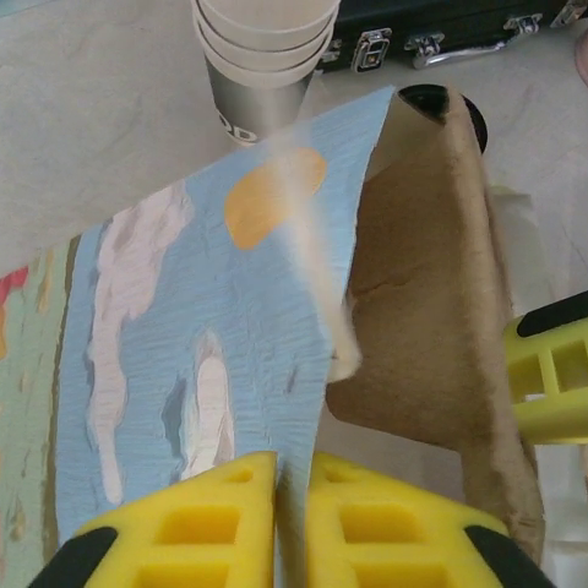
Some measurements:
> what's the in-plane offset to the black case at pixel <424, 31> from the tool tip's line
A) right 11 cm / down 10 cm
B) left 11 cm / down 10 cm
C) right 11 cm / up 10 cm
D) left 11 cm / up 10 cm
C) right 11 cm / up 10 cm
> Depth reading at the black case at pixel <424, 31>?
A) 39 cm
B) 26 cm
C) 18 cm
A) 39 cm
